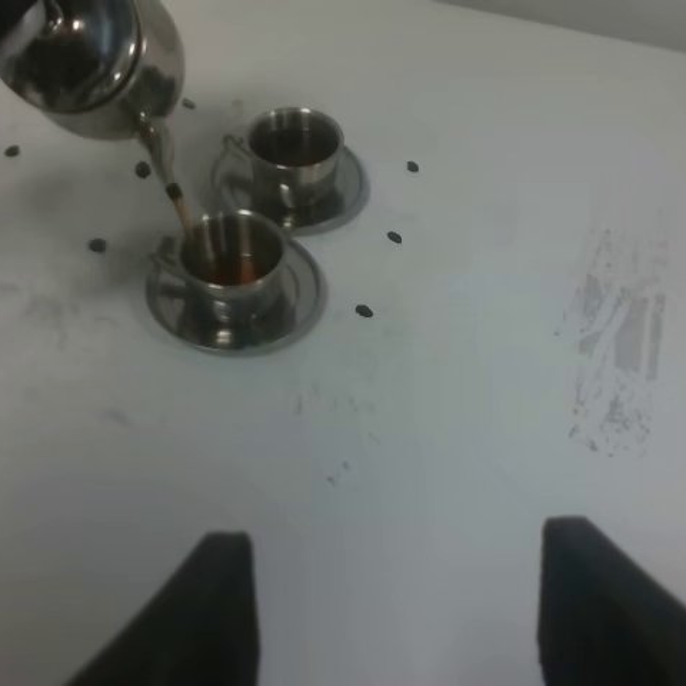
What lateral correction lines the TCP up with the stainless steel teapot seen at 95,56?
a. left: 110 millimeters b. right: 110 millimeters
a
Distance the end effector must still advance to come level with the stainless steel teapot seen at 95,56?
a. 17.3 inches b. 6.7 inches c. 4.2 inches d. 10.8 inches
d
